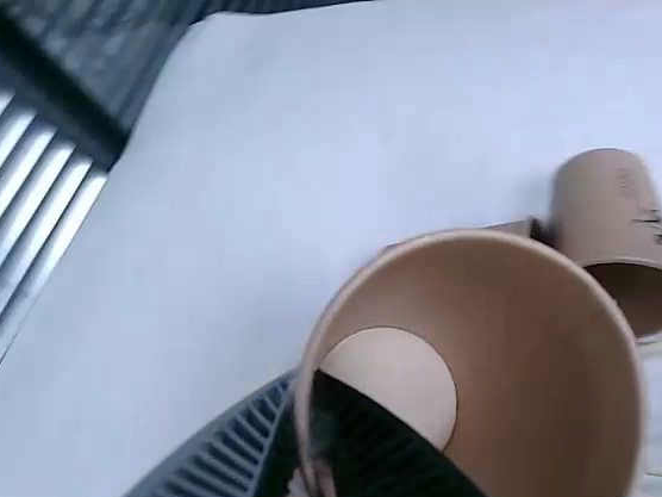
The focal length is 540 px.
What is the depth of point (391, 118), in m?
0.43
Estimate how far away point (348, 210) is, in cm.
40.2
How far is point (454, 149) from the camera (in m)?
0.39
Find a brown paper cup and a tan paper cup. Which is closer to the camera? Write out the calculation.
Brown paper cup: pixel (610, 225), depth ~ 24.6 cm
Tan paper cup: pixel (536, 346), depth ~ 16.0 cm
Compare the depths: 16.0 < 24.6
Closer: tan paper cup
